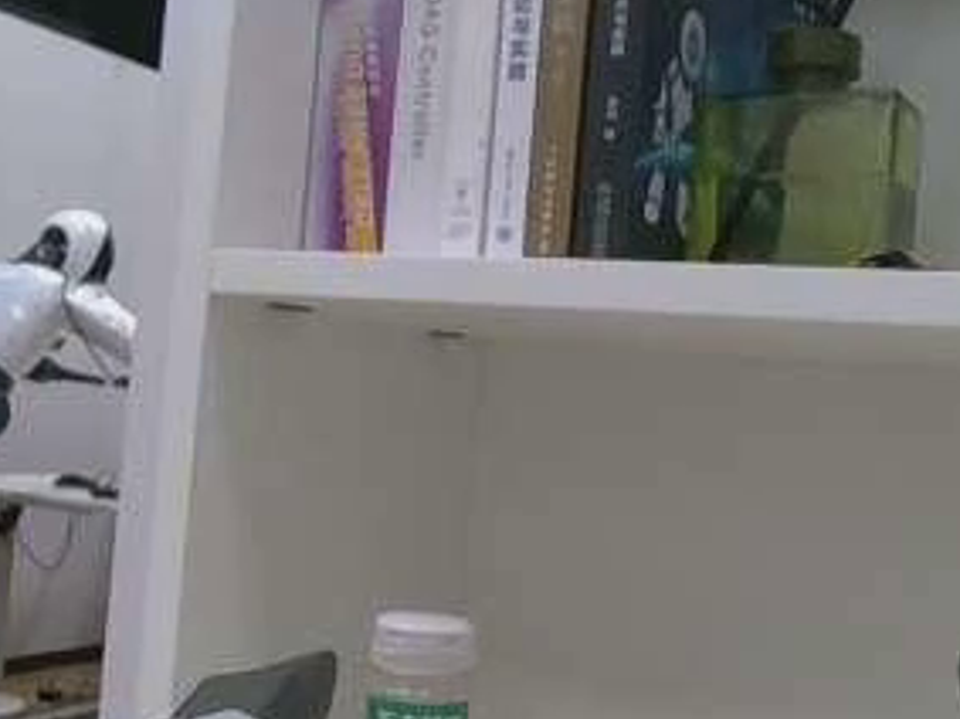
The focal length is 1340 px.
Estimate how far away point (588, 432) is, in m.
0.727
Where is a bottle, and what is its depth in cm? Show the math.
Position in the image: (422, 656)
Opposite edges: (367, 692), (468, 703)
Span in pixels = √((468 - 367)² + (703 - 692)²) = 102 px
Actual span ≈ 4.0 cm
Distance = focal length · actual span / span in pixels = 1340 · 4.0 / 102 = 52.5 cm
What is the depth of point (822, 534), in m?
0.674
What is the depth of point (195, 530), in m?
0.546
